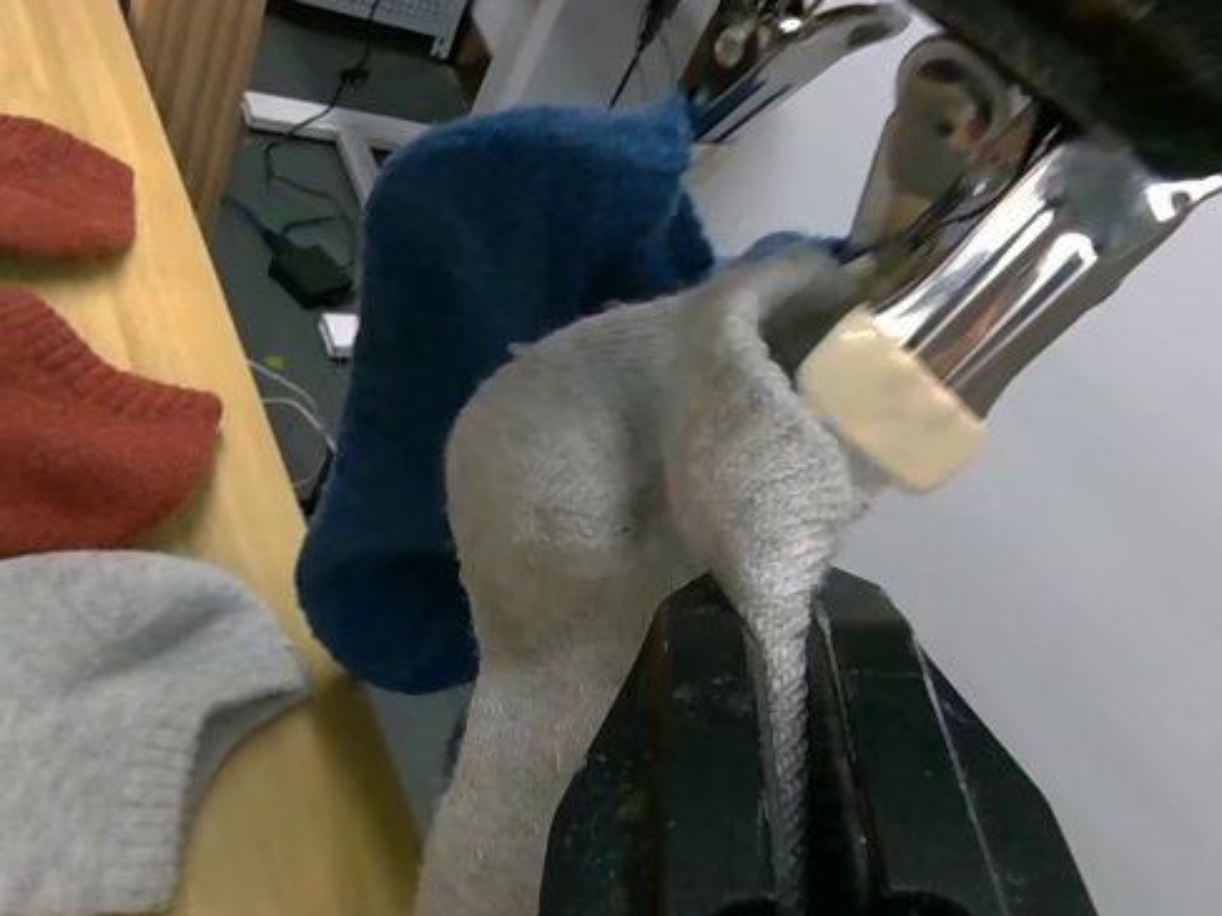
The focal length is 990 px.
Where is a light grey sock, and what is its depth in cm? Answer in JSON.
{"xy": [66, 696], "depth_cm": 21.7}
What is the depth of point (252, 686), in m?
0.236
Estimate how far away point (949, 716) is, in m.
0.070
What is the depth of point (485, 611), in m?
0.116
